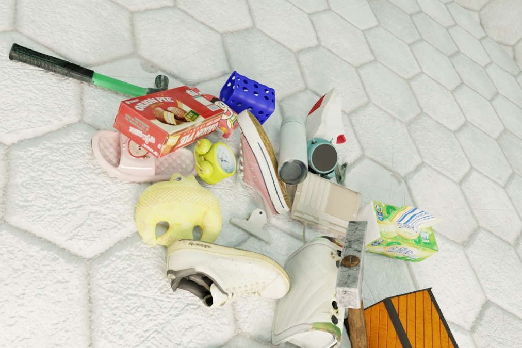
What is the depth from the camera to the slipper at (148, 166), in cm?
93.1
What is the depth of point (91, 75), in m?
0.972
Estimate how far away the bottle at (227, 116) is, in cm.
108.7
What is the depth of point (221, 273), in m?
0.799
